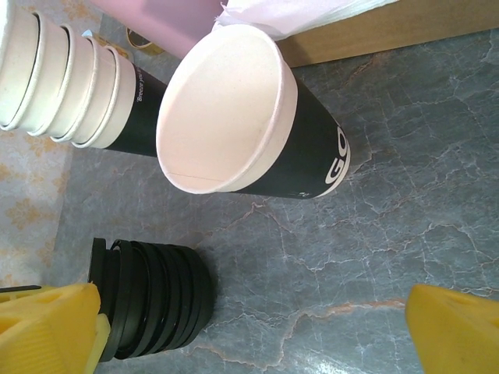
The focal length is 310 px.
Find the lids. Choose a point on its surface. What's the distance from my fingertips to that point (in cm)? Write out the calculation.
Where the fingertips would meet: pixel (253, 299), depth ≈ 9.3 cm
Lids: pixel (156, 300), depth ≈ 22.1 cm
Forward = object depth − fingertip depth = 22.1 − 9.3 = 12.8 cm
Right of the fingertips ≈ -7.1 cm
Down from the fingertips ≈ 4.9 cm
Straight-line distance = √(forward² + right² + down²) = √(12.8² + (-7.1)² + 4.9²) = 15.4 cm
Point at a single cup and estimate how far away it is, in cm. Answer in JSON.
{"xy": [234, 118], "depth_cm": 19.2}
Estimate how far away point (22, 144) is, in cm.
56.3
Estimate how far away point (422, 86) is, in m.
0.19
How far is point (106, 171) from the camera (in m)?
0.46
